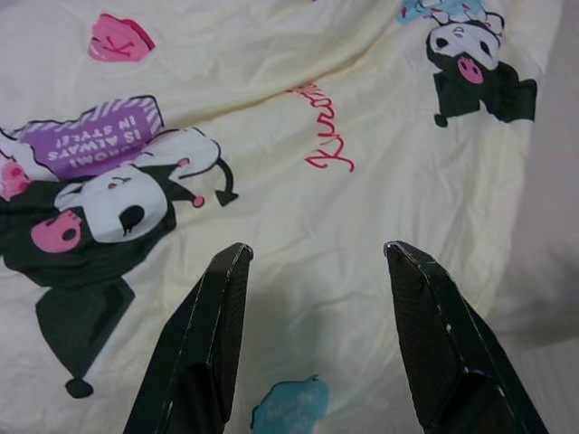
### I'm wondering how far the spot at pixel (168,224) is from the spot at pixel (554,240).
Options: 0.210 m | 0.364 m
0.364 m

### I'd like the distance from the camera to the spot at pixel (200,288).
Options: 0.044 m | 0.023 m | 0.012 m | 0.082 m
0.082 m

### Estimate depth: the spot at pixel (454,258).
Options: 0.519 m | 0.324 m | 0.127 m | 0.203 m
0.324 m

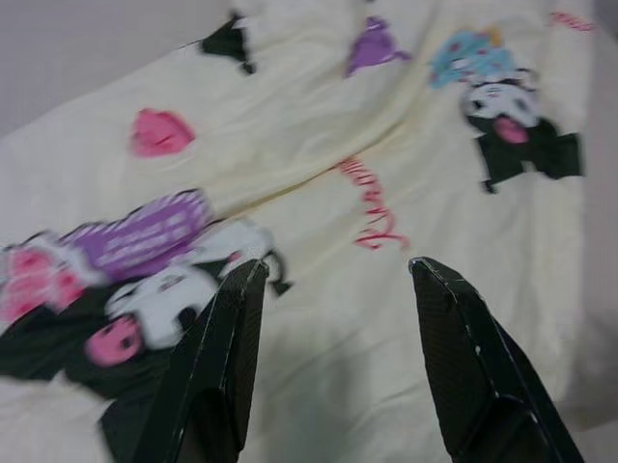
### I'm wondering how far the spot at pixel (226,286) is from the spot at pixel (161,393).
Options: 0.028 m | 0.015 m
0.028 m

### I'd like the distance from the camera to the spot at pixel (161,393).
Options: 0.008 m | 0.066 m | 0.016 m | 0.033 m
0.066 m

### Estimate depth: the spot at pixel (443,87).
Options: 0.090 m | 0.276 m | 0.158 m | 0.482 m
0.482 m

